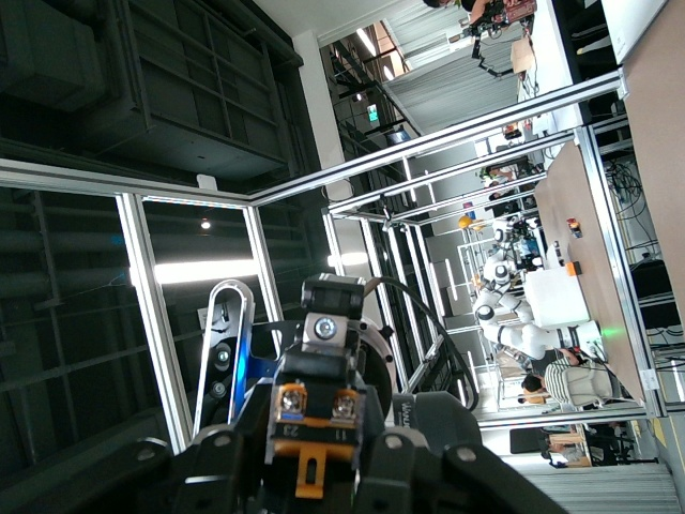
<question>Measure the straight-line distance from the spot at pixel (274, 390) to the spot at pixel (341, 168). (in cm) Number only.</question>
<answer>126</answer>
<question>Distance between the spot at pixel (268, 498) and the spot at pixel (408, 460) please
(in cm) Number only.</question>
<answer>5</answer>
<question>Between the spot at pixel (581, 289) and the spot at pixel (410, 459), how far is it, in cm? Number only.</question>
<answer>275</answer>
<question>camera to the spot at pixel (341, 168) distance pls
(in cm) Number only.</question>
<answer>135</answer>
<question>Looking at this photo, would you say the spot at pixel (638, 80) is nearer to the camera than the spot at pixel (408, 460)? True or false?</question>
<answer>false</answer>
